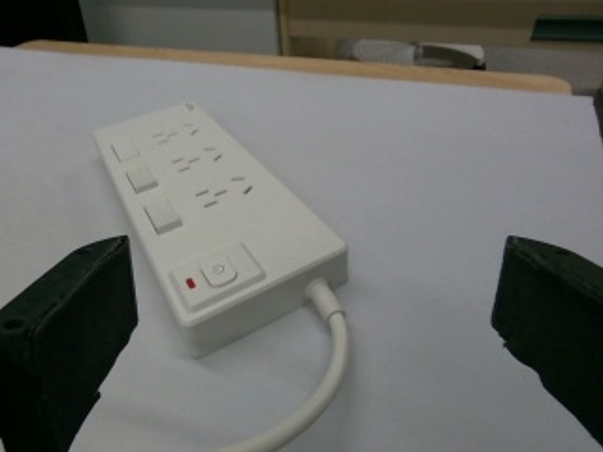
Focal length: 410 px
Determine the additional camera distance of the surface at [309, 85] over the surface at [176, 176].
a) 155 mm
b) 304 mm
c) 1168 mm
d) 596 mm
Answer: a
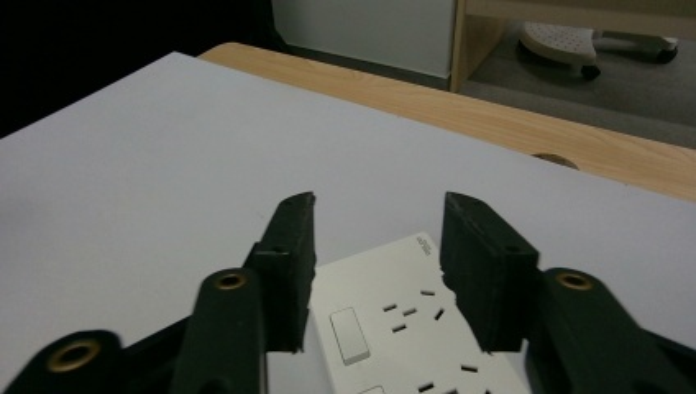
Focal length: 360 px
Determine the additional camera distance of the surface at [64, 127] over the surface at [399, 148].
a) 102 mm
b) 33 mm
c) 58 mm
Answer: a
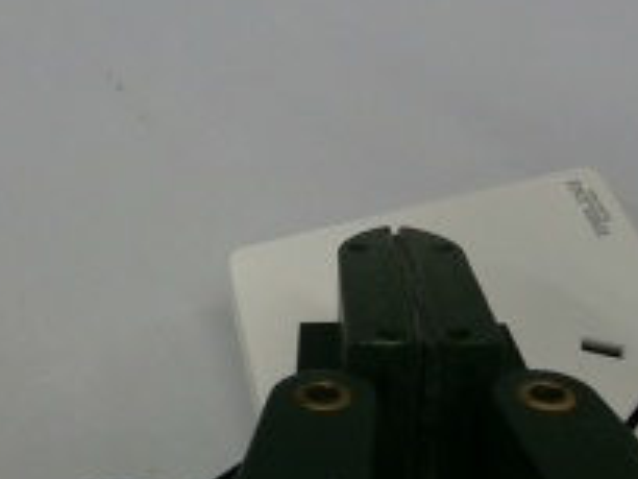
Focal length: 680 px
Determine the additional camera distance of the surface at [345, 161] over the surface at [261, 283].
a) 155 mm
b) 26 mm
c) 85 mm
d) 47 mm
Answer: d
